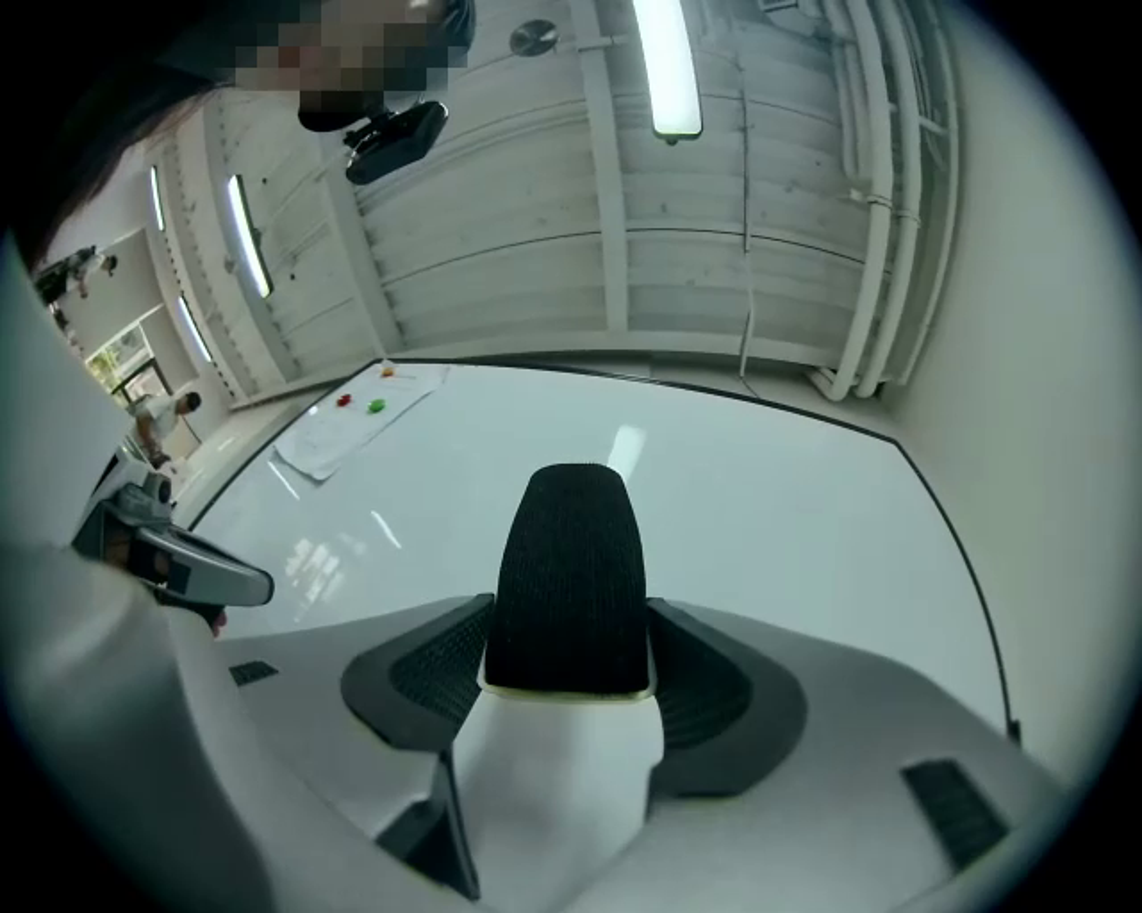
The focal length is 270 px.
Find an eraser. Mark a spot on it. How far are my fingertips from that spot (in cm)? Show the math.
Where the fingertips would meet: at (554, 589), depth ≈ 10.7 cm
Eraser: at (568, 576), depth ≈ 9.7 cm
Ahead = object depth - fingertip depth = 9.7 - 10.7 = -1.0 cm
Right of the fingertips ≈ 0.6 cm
Down from the fingertips ≈ -1.0 cm
Total distance = sqrt(ahead^2 + right^2 + down^2) = sqrt((-1.0)^2 + 0.6^2 + (-1.0)^2) = 1.5 cm
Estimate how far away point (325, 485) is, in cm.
25.9
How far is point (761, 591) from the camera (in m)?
0.189
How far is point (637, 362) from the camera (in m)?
1.486
